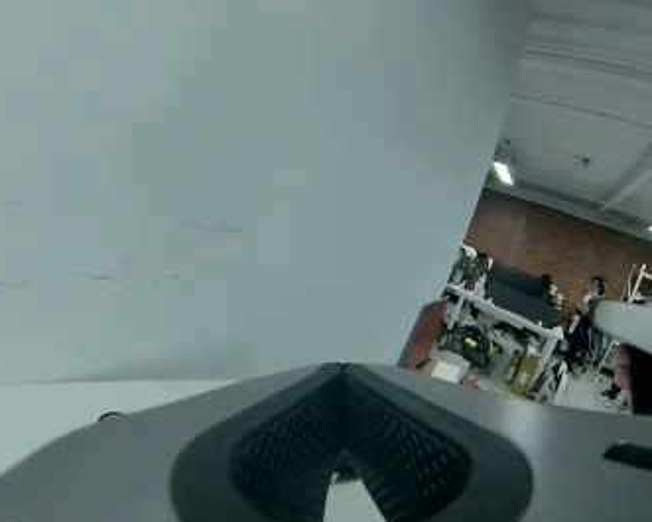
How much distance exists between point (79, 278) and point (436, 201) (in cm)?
106.1

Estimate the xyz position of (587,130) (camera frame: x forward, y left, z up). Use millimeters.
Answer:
(2258, -2774, 1301)

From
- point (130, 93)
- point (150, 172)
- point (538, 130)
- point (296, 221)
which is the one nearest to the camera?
point (130, 93)

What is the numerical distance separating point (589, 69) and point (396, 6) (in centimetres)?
210.1

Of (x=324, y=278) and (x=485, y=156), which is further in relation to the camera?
(x=485, y=156)

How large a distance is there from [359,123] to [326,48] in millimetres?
179

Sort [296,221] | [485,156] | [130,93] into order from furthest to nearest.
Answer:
[485,156] > [296,221] > [130,93]

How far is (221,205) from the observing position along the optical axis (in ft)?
1.47

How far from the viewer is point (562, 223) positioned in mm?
4368

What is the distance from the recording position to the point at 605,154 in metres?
2.50

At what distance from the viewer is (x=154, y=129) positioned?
1.071 feet

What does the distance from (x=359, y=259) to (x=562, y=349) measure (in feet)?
17.01

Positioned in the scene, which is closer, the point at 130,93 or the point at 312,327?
the point at 130,93

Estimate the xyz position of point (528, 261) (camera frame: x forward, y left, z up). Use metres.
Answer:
(4.730, -3.679, -0.094)

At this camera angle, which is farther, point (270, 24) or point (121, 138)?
point (270, 24)

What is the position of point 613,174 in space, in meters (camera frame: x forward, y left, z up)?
(2.864, -3.901, 1.052)

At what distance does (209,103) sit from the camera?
35.9cm

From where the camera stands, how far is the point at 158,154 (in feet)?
1.14

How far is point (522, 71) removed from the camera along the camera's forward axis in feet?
5.97

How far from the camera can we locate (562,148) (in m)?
2.95

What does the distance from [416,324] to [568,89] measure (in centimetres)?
223.5

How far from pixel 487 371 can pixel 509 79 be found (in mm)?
3203

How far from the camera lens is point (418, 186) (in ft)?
2.93
